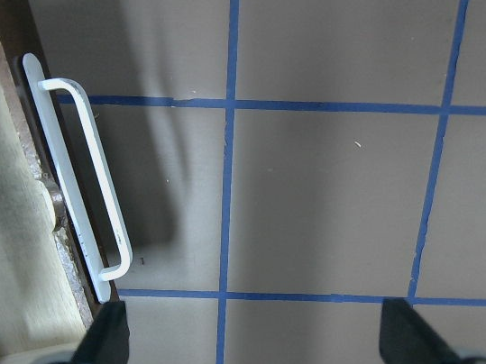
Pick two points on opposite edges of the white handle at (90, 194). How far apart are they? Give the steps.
Actual size ≈ 16.3 cm
Edges: (54, 79), (116, 277)
Size in pixels = √((116 − 54)² + (277 − 79)²) = 207 px
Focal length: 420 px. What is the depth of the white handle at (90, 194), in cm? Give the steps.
Depth = focal length × actual size / size in pixels = 420 × 16.3 / 207 = 33.1 cm
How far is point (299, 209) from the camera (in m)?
0.501
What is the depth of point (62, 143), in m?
0.326
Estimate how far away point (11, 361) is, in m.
0.446
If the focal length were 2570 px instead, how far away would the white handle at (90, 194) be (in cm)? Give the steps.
Depth = focal length × actual size / size in pixels = 2570 × 16.3 / 207 = 202.4 cm
